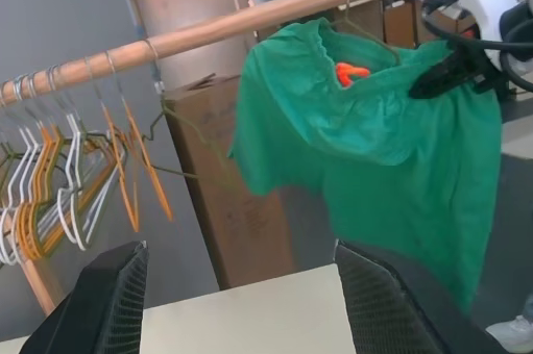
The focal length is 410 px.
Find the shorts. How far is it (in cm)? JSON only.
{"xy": [377, 148], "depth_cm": 45.1}
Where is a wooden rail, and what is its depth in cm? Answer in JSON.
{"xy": [189, 41], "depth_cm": 45.6}
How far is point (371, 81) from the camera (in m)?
0.446
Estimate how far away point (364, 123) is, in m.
0.460
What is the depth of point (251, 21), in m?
0.445
